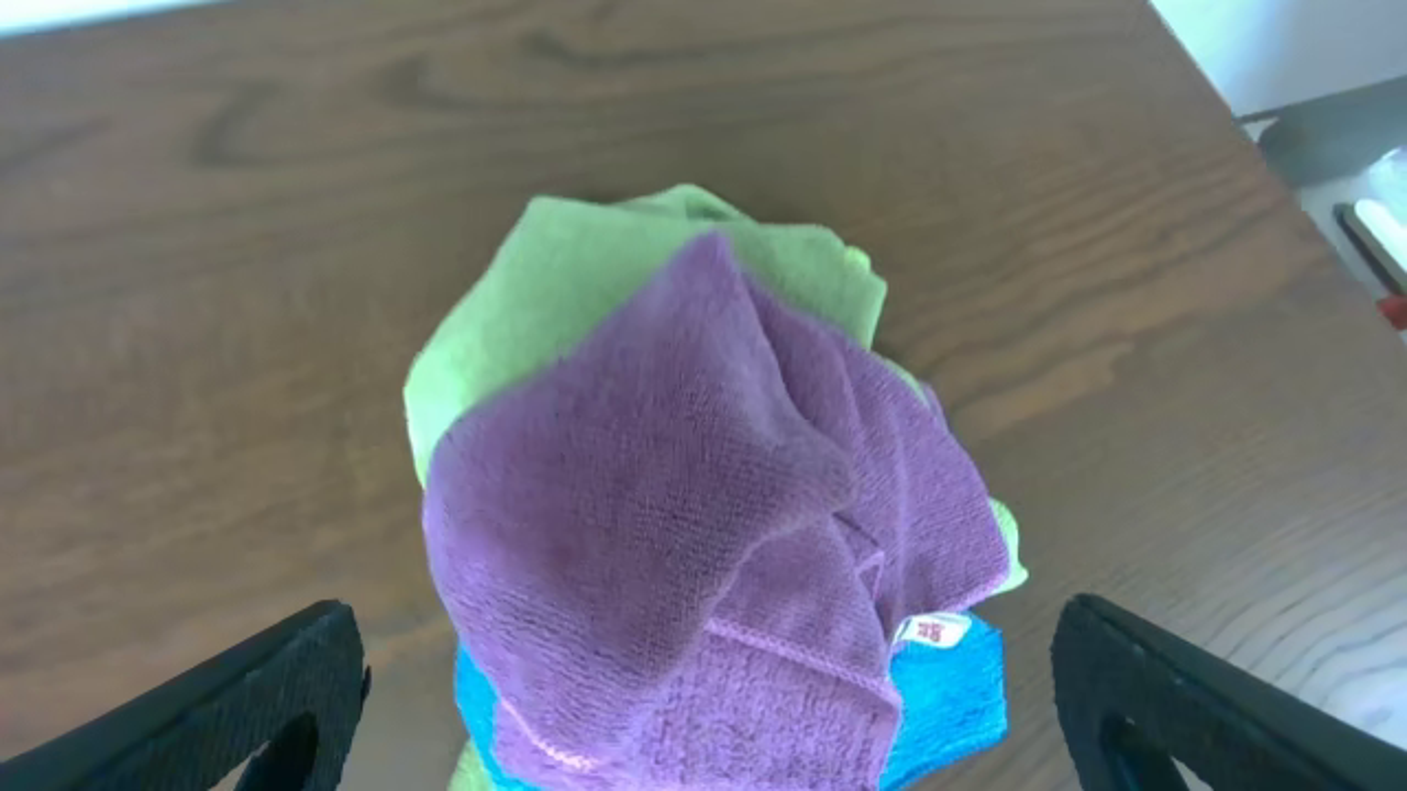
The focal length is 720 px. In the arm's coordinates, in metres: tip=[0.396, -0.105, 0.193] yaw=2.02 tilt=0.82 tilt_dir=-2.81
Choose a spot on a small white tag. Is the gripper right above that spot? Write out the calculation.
Small white tag: at (935, 629)
Where the gripper would land: (660, 664)
Error right in the picture ≈ 0.089 m
Error up in the picture ≈ 0.012 m
Picture right, in the arm's axes = (cos(yaw), sin(yaw)) = (cos(2.02), sin(2.02)) = (-0.434, 0.901)
Picture up, in the arm's axes = (-sin(yaw), cos(yaw)) = (-0.901, -0.434)
Move = error right * picture right + error up * picture up = 0.089 * (-0.434, 0.901) + 0.012 * (-0.901, -0.434) = (-0.049, 0.075) m
Goal = tip + move = (0.396, -0.105) + (-0.049, 0.075) = (0.347, -0.030) m
Distance to move = sqrt((-0.049)^2 + 0.075^2) = 0.090 m
Lined up (within 0.02 m)? 0.090 >= 0.02, so no
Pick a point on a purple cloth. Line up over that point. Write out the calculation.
Purple cloth: at (706, 502)
Where the gripper would land: (660, 664)
Error right in the picture ≈ 0.009 m
Error up in the picture ≈ 0.035 m
Picture right, in the arm's axes = (cos(yaw), sin(yaw)) = (cos(2.02), sin(2.02)) = (-0.434, 0.901)
Picture up, in the arm's axes = (-sin(yaw), cos(yaw)) = (-0.901, -0.434)
Move = error right * picture right + error up * picture up = 0.009 * (-0.434, 0.901) + 0.035 * (-0.901, -0.434) = (-0.035, -0.007) m
Goal = tip + move = (0.396, -0.105) + (-0.035, -0.007) = (0.361, -0.112) m
Distance to move = sqrt((-0.035)^2 + (-0.007)^2) = 0.036 m
Already lined up (within 0.02 m)? 0.036 >= 0.02, so no
